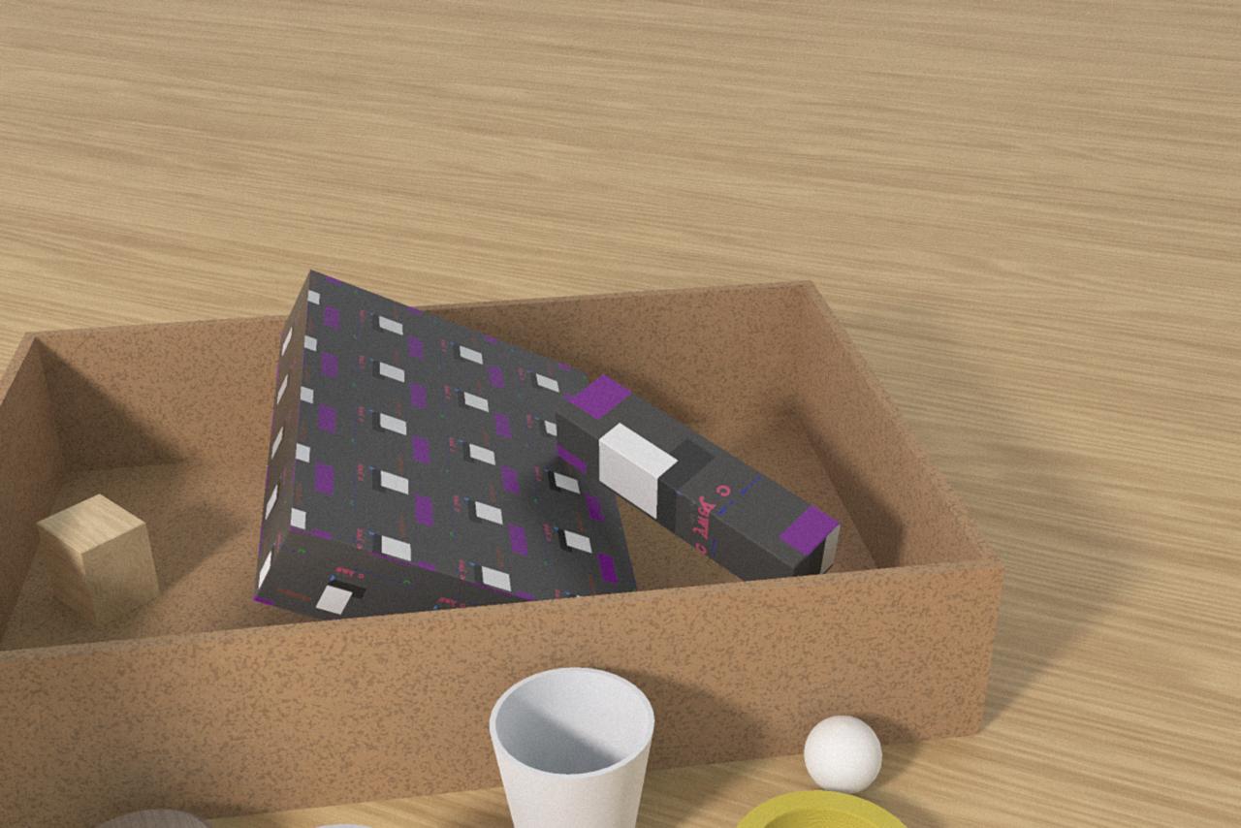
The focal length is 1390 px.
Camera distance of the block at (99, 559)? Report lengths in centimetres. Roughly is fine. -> Close to 89 cm.
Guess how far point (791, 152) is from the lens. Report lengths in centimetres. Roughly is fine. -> Approximately 176 cm.
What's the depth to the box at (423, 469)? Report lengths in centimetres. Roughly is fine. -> Close to 82 cm.
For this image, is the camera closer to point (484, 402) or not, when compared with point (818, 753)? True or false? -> false
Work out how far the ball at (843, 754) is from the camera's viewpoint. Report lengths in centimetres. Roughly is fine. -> The ball at (843, 754) sits about 75 cm away.
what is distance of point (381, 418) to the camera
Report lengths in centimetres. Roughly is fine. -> Looks like 84 cm.
